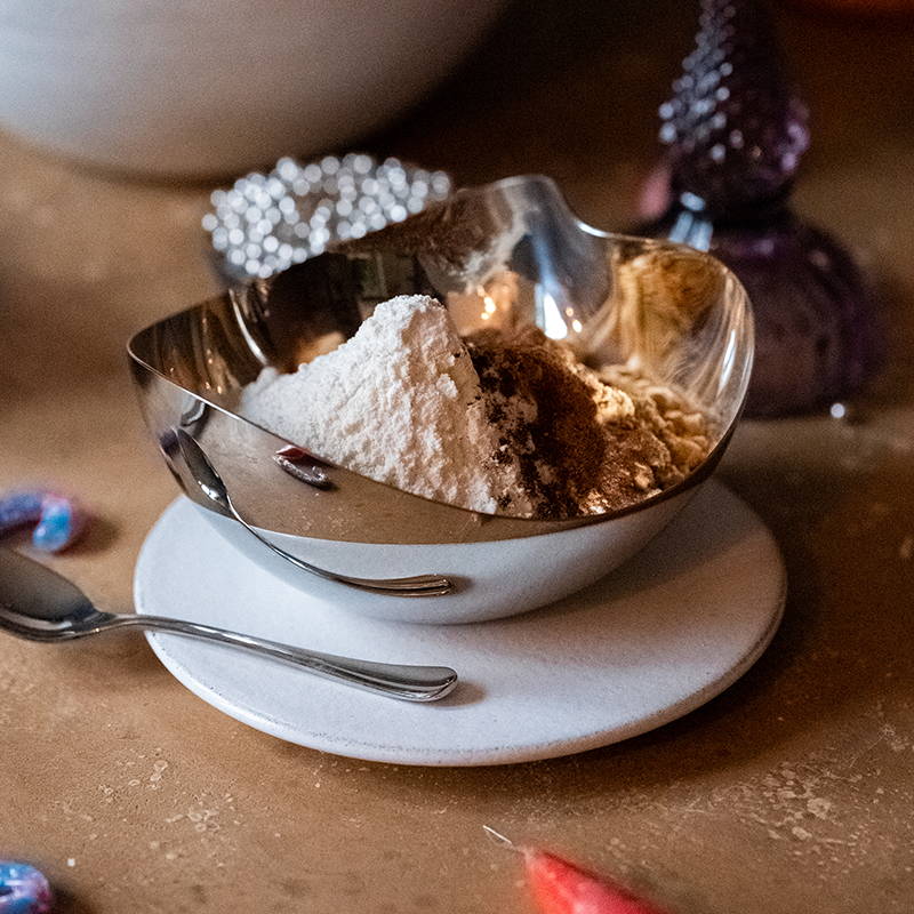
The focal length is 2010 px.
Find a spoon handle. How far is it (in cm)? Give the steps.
Pixel: (315, 660)
Endpoints: (117, 616), (453, 688)
Span in pixels = sqrt((453 - 117)^2 + (688 - 616)^2) = 344 px
Actual span ≈ 8.5 cm
Distance from the camera = focal length * actual span / span in pixels = 2010 * 8.5 / 344 = 49.7 cm
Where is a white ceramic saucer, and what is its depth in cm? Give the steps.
Pixel: (500, 664)
Endpoints: (158, 655), (770, 636)
Span in pixels = sqrt((770 - 158)^2 + (655 - 636)^2) = 612 px
Actual span ≈ 15.6 cm
Distance from the camera = focal length * actual span / span in pixels = 2010 * 15.6 / 612 = 51.2 cm
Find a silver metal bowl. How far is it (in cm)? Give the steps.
Pixel: (480, 290)
Endpoints: (146, 414), (740, 286)
Span in pixels = sqrt((740 - 146)^2 + (414 - 286)^2) = 608 px
Actual span ≈ 17.6 cm
Distance from the camera = focal length * actual span / span in pixels = 2010 * 17.6 / 608 = 58.2 cm
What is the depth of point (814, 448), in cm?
64.4
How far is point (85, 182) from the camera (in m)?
0.84
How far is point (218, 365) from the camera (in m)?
0.57
